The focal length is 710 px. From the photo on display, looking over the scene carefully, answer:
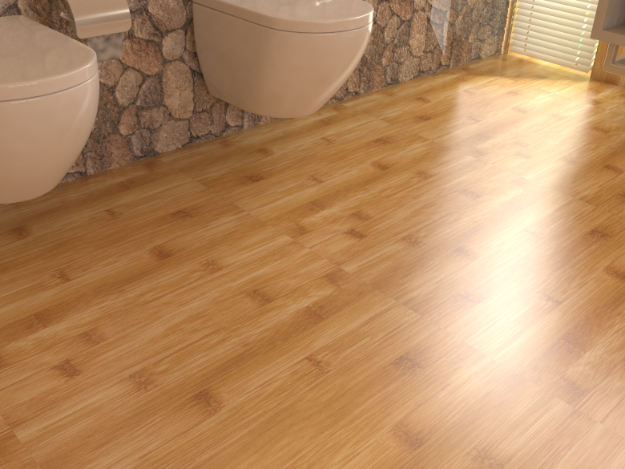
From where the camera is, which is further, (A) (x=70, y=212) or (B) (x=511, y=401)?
(A) (x=70, y=212)

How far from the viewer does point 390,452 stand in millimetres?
1282

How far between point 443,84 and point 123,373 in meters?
2.10

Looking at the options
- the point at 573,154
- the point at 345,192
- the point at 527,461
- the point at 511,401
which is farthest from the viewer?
the point at 573,154

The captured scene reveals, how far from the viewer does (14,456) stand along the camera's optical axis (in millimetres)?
1254

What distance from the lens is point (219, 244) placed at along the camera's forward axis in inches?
73.9

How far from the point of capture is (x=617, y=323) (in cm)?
163

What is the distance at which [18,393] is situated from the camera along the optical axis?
1387mm

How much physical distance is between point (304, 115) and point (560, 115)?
1.17 m

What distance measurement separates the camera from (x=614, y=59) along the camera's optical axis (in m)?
2.67

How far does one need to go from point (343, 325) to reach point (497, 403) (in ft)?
1.25

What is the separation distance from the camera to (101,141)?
7.03ft

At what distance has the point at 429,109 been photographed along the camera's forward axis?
2.80 meters

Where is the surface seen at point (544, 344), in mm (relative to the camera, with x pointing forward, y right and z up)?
(1560, 514, -243)

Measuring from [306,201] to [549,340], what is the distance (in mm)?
829

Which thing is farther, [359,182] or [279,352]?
[359,182]

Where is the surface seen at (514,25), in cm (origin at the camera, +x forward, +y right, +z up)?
(342, 98, 102)

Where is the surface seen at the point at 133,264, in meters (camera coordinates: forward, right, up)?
(1.78, -0.44, -0.08)

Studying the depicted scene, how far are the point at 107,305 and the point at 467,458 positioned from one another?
2.84 ft

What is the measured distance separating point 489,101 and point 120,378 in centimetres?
203

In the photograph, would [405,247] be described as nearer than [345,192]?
Yes

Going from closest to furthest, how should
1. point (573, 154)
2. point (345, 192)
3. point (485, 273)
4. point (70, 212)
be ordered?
point (485, 273) → point (70, 212) → point (345, 192) → point (573, 154)

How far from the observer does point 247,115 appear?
2.50 meters
